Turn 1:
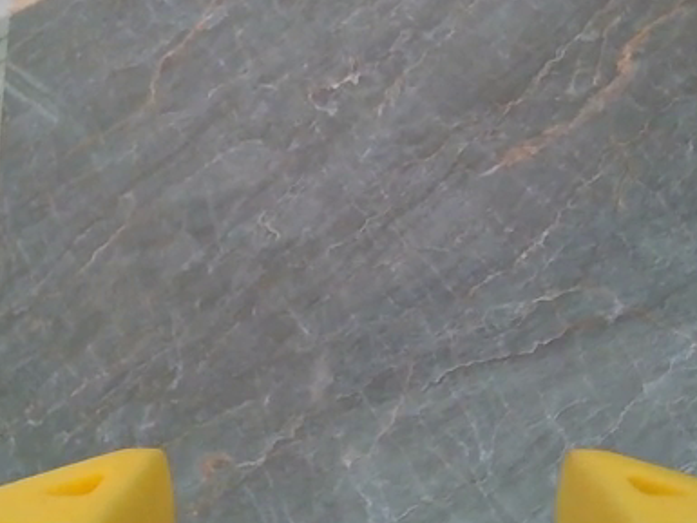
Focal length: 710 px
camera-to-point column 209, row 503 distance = 39 centimeters.
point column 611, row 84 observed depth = 38 centimeters.
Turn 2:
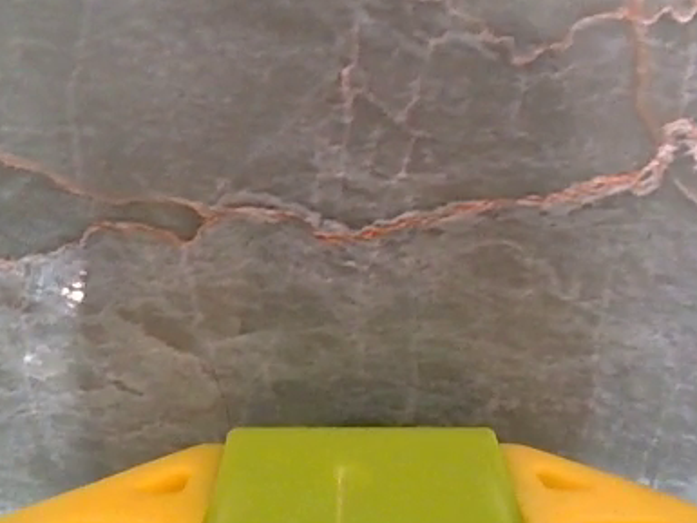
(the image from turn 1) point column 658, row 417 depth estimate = 32 centimeters.
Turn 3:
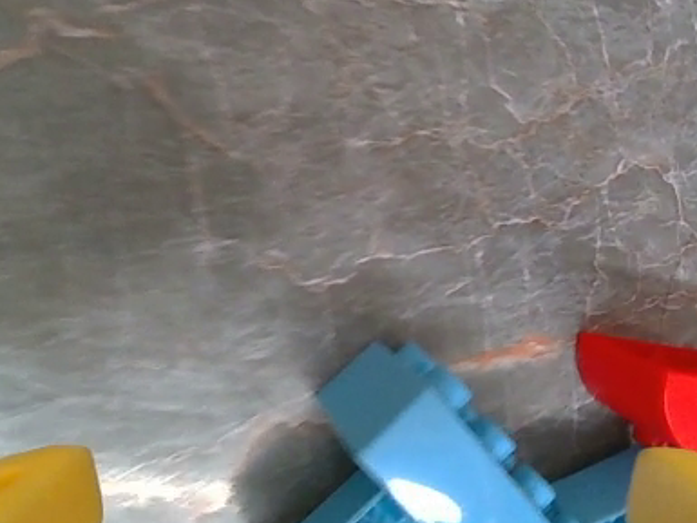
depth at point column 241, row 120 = 15 centimeters.
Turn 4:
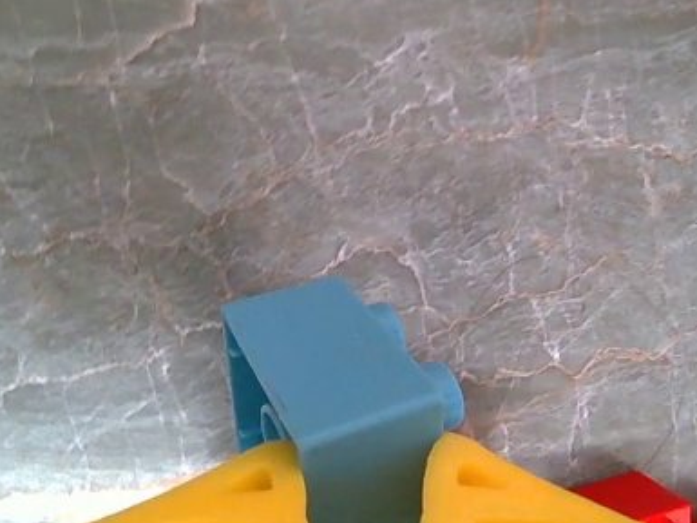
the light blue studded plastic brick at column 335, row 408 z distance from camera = 9 centimeters.
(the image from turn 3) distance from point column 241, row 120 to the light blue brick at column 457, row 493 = 9 centimeters.
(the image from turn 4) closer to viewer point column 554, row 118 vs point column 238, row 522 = Point column 238, row 522.
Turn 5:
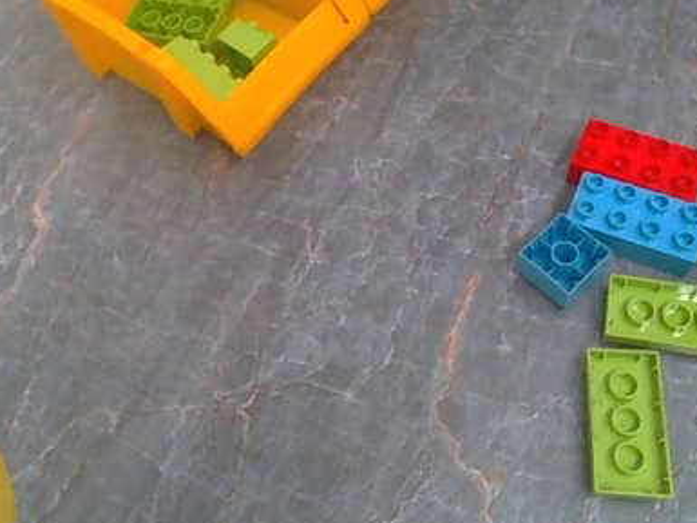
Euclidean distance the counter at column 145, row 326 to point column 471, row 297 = 17 centimeters.
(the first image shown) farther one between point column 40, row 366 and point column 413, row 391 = Point column 40, row 366.
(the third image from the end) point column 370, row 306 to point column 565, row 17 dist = 8 centimeters.
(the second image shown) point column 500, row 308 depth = 9 centimeters.
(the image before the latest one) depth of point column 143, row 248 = 14 centimeters.
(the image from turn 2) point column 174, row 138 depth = 8 centimeters.
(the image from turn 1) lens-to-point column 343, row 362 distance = 39 centimeters.
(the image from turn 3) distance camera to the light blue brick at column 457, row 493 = 14 centimeters.
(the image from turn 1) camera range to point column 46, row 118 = 56 centimeters.
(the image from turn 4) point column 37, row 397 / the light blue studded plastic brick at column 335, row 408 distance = 8 centimeters.
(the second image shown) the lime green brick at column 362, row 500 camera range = 7 centimeters.
